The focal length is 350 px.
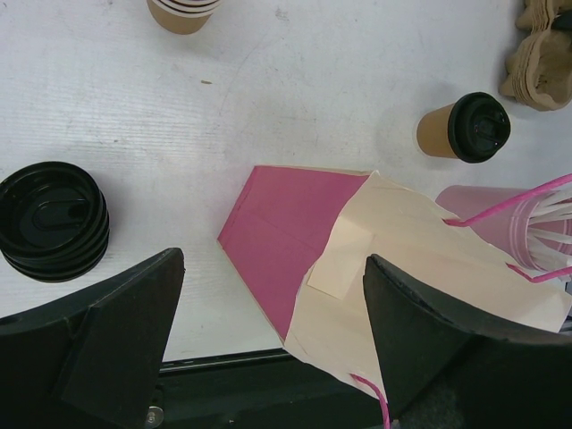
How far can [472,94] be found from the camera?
1.436ft

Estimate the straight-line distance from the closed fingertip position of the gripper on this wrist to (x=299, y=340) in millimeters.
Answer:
71

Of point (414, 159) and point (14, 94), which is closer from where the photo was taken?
point (14, 94)

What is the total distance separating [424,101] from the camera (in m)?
0.52

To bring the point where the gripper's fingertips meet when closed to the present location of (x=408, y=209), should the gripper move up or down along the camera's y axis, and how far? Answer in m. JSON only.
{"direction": "up", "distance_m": 0.023}

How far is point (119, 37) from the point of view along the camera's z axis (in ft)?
1.24

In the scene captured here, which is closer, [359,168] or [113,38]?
[113,38]

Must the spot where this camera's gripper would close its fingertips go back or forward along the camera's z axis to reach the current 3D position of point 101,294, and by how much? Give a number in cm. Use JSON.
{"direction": "back", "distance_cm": 5.6}

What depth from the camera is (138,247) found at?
1.357 ft

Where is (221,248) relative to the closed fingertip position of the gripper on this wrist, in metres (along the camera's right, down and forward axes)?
(-0.075, 0.020, 0.298)

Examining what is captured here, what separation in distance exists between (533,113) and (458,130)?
0.29 meters

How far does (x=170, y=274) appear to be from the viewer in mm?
134

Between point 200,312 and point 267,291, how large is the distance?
0.25m

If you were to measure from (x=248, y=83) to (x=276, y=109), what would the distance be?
4.6 cm

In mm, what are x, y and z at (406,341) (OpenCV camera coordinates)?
(33, 34, 96)

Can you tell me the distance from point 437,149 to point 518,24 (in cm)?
27.9

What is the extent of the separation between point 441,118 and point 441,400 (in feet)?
1.50

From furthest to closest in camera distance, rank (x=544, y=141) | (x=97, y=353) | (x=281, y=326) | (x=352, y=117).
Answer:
(x=544, y=141)
(x=352, y=117)
(x=281, y=326)
(x=97, y=353)

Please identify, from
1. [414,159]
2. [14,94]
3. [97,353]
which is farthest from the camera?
[414,159]

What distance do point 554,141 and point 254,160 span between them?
1.851ft

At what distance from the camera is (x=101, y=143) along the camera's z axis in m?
0.39

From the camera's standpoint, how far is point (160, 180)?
0.41 metres

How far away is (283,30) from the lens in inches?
17.30

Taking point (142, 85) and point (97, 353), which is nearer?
point (97, 353)

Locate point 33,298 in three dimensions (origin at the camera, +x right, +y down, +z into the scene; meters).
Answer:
(-0.276, 0.088, 0.383)

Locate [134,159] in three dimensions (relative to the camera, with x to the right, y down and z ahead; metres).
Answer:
(-0.171, -0.068, 0.400)

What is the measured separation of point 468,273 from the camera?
0.827ft
